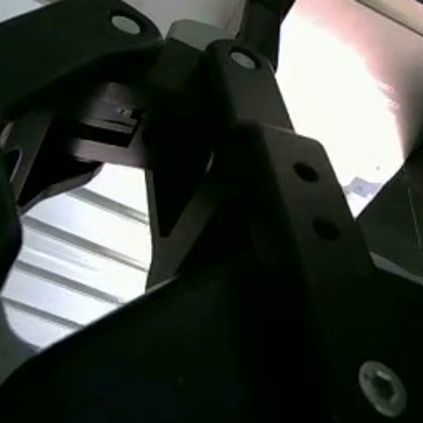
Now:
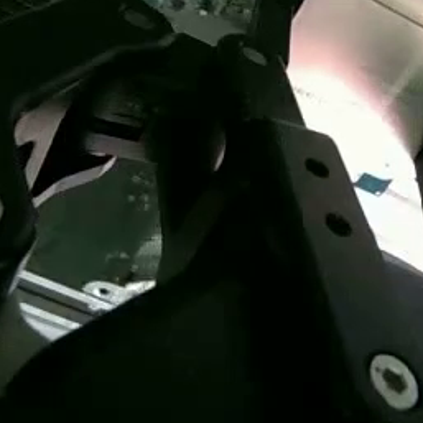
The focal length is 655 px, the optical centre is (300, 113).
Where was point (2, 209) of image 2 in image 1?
on the gripper
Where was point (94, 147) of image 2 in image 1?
on the gripper
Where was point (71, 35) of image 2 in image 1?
on the gripper
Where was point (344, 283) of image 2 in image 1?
on the gripper
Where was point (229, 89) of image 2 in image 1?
on the gripper
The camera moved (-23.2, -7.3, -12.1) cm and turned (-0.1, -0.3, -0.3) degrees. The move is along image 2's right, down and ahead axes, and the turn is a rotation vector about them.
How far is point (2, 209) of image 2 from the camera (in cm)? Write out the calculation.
In image 1: it moves with the camera, so can't triangulate
Depth by eye ≈ 6.9 cm
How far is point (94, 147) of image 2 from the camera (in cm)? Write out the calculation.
In image 1: it moves with the camera, so can't triangulate
Depth by eye ≈ 11.0 cm
